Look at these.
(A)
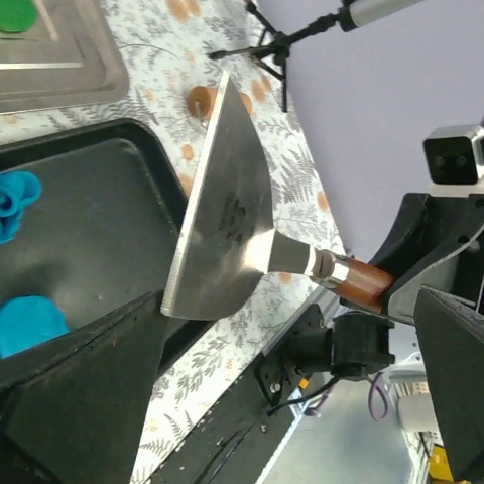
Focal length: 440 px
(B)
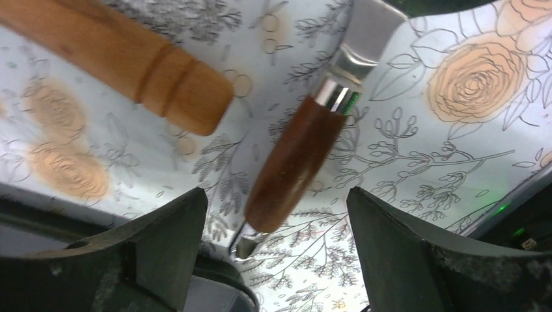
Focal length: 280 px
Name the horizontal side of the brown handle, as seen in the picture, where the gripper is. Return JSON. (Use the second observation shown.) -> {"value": "right"}
